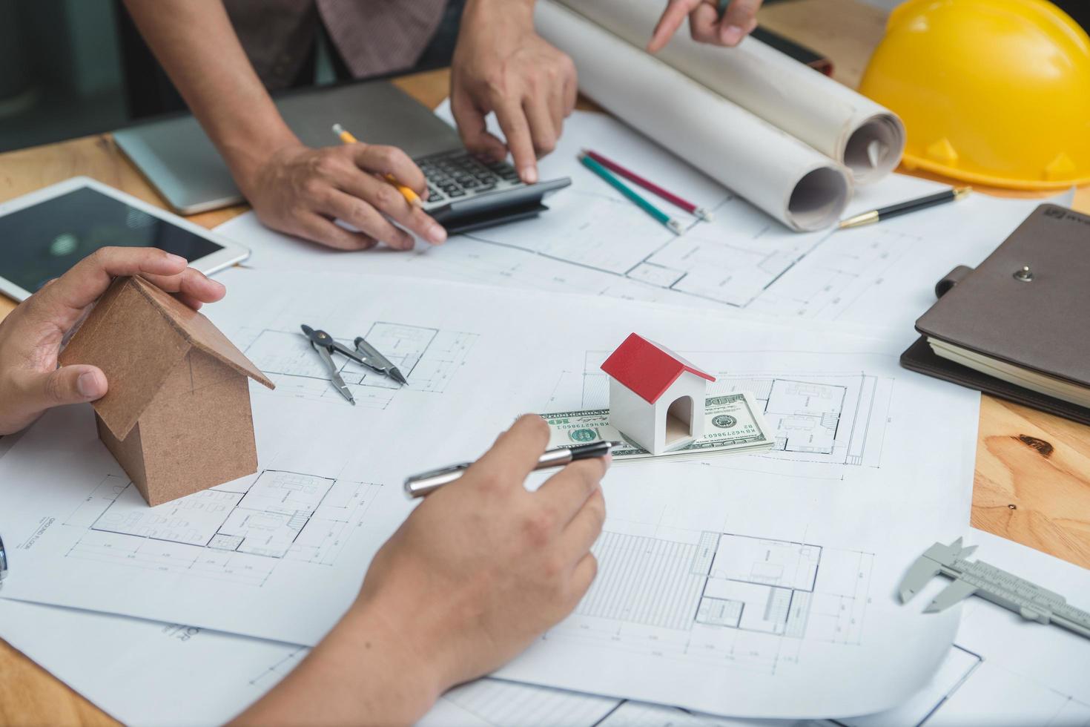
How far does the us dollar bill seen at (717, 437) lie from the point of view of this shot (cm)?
Its depth is about 97.7 centimeters.
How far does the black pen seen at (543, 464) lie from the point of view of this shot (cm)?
Its depth is about 86.2 centimeters.
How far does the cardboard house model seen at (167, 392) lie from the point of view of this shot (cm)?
Its depth is about 90.3 centimeters.
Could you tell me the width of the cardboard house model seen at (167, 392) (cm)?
It measures about 10.5 centimeters.
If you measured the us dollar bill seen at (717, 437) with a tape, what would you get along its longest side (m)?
0.152 meters end to end.
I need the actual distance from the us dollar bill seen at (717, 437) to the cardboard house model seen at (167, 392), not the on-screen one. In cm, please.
Best guess: 37.0 centimeters.
